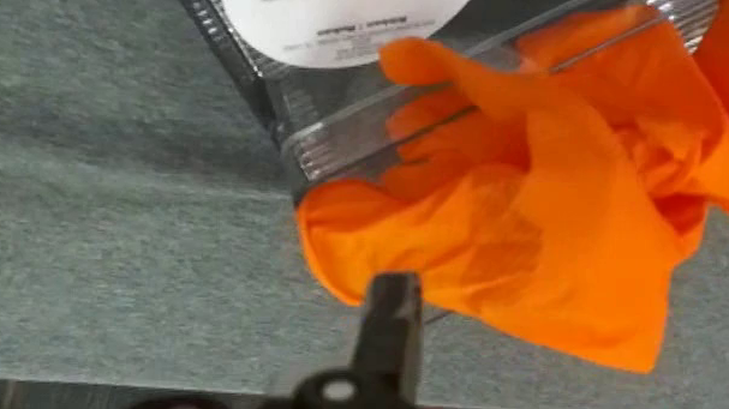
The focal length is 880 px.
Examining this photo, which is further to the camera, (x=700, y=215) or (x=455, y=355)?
(x=455, y=355)

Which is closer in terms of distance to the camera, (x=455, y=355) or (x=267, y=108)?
(x=267, y=108)

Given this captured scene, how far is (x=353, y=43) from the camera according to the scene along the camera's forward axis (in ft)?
0.881

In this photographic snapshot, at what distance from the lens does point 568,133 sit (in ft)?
0.735

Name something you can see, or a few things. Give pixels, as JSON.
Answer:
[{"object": "orange glove", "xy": [561, 223]}]

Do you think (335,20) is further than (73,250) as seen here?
No

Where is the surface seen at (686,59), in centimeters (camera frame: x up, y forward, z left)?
(4.3, 24.9, -9.4)

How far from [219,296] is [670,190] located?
0.235 metres

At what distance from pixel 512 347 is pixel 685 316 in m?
0.106

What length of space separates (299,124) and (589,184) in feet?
0.320

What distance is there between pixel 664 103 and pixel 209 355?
264mm

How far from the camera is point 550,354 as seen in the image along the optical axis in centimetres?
48.5

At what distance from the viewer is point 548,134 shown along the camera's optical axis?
225 mm

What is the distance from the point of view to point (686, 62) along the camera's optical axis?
9.77 inches

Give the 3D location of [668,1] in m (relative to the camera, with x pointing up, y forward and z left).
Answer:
(0.063, 0.264, -0.094)

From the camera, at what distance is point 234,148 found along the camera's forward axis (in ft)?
1.185

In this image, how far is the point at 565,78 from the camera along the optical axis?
251 millimetres

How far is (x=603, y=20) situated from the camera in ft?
0.842
